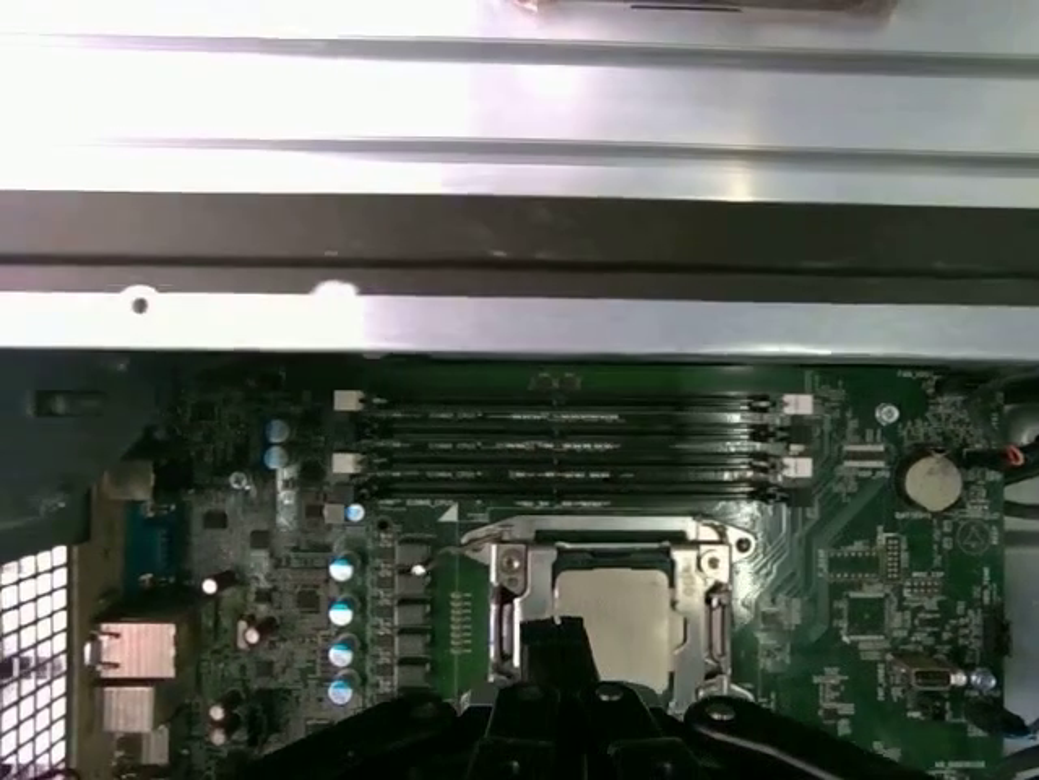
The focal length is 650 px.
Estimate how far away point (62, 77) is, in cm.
24.6
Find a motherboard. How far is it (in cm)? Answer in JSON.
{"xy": [770, 535], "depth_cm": 22.7}
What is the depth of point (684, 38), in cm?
25.1
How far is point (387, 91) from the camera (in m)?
0.248
